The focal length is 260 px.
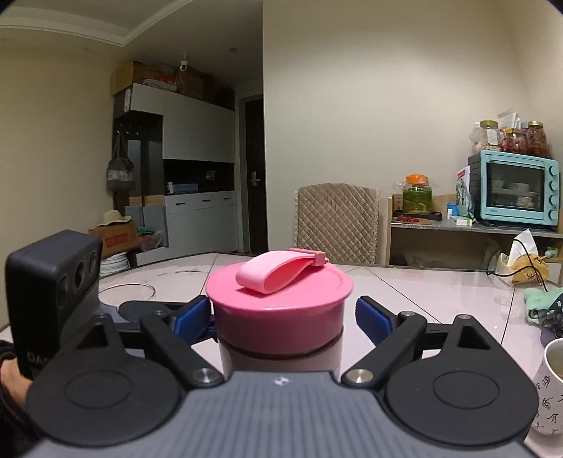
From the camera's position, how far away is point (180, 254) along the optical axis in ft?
7.834

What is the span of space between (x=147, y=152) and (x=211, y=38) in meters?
1.235

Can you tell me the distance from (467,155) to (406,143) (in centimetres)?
32.6

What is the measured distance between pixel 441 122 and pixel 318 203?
30.11 inches

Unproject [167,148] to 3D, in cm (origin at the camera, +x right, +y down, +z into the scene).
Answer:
(-108.5, -84.0, 218.8)

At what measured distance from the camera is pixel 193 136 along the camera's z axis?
96.67 inches

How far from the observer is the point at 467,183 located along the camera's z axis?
34.36 inches

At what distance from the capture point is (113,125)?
189.5cm

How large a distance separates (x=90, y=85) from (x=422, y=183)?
263.0 centimetres

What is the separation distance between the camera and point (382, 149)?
3.937ft

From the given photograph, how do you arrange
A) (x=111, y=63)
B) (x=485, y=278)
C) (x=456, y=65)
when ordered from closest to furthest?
(x=485, y=278), (x=456, y=65), (x=111, y=63)

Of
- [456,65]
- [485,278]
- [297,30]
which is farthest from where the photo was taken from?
[297,30]

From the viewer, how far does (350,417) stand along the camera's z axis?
0.129ft

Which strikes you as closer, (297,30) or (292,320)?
(292,320)

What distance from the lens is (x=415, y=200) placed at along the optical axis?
105.6 cm

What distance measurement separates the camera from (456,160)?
3.395ft

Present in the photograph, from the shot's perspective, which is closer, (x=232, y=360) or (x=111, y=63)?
(x=232, y=360)

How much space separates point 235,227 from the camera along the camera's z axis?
10.382 feet

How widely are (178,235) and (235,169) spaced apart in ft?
3.879

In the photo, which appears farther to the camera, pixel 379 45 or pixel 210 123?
pixel 210 123

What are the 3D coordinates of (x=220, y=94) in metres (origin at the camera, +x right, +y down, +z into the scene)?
(-0.788, -1.777, 2.840)

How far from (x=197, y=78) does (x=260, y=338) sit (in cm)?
294.3

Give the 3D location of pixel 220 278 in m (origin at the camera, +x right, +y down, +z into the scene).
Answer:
(-0.038, 0.023, 0.152)
